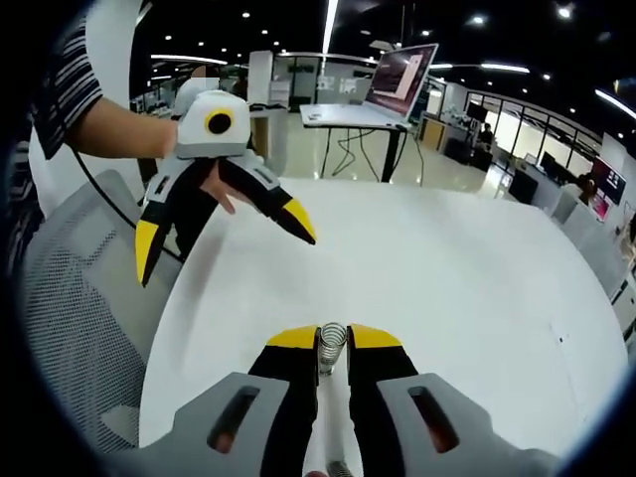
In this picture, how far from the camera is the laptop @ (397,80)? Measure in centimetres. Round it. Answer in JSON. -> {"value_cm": 46}
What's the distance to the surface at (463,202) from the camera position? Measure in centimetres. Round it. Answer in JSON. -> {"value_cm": 49}
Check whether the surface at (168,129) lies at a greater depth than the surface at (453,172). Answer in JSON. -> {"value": false}
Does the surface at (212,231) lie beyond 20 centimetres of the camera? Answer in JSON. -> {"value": true}
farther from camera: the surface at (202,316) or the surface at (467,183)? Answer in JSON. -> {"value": "surface at (467,183)"}
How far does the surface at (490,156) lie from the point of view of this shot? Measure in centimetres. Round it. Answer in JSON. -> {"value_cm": 359}
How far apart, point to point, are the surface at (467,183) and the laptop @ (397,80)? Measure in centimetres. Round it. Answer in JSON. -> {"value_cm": 340}
